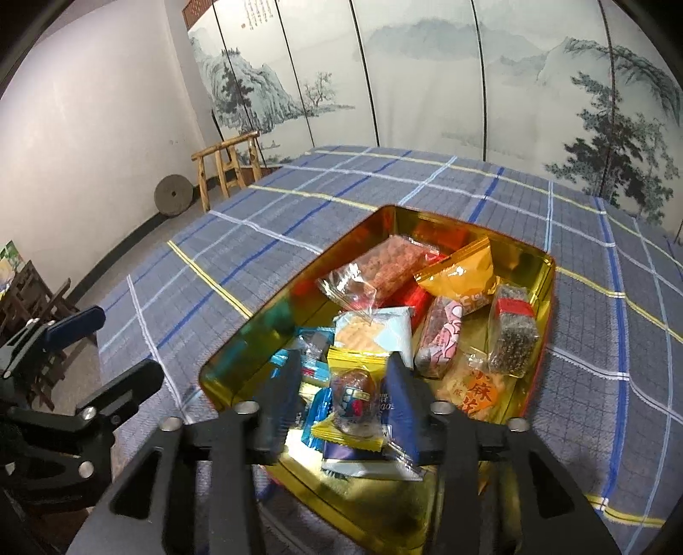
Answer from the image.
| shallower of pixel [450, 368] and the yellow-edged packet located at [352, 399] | The yellow-edged packet located at [352, 399]. |
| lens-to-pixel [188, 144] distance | 229 centimeters. |
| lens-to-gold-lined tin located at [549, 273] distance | 16 centimeters. |
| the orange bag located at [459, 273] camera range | 19 centimeters. |
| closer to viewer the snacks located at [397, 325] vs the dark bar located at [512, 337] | The dark bar. |
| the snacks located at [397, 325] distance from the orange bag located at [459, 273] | 6 centimeters. |
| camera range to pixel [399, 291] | 21 centimeters. |
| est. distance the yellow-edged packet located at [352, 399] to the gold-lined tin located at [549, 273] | 18 centimeters. |
